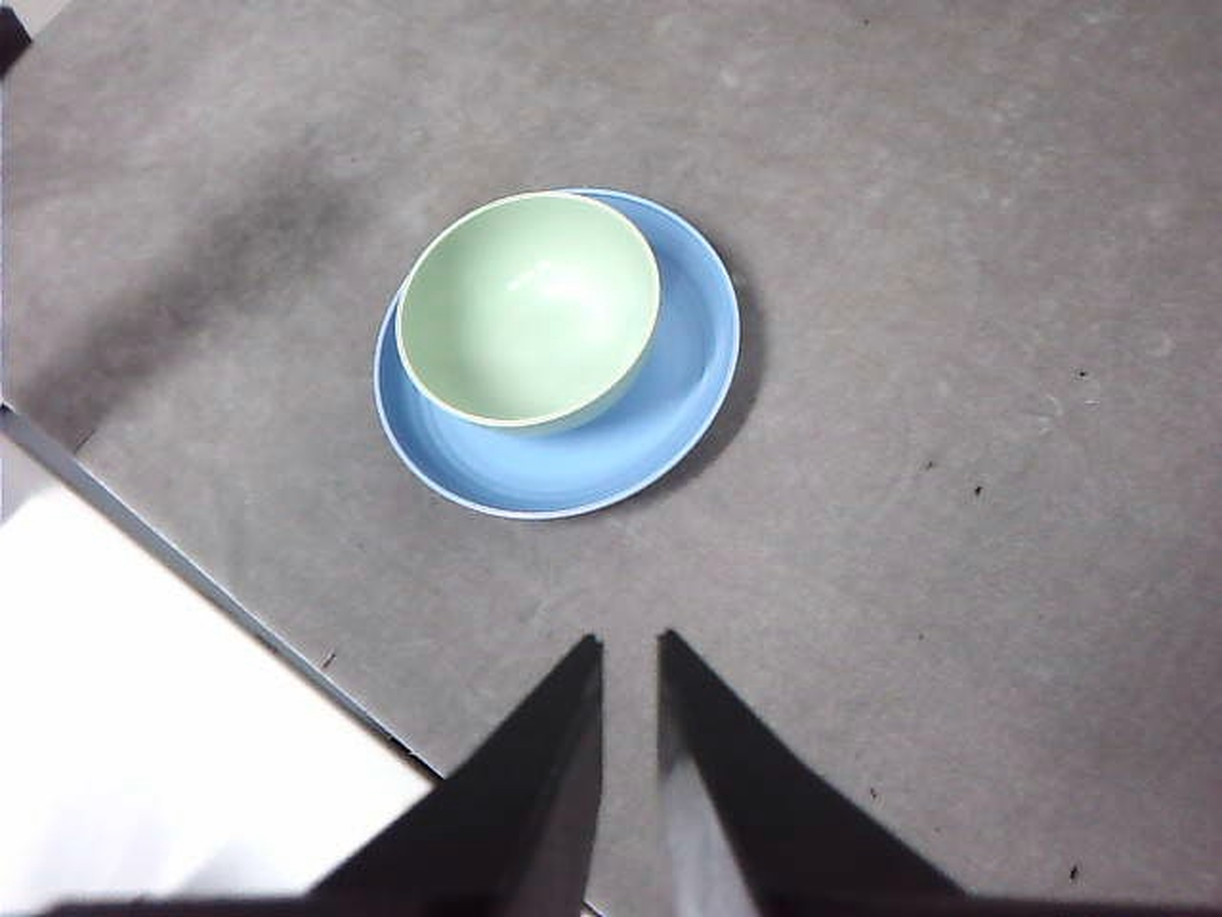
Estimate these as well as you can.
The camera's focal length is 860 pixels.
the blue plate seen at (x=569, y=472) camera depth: 45 centimetres
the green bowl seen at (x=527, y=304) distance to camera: 49 centimetres
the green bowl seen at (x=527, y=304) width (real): 14 centimetres
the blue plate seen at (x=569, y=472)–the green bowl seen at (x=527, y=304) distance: 11 centimetres
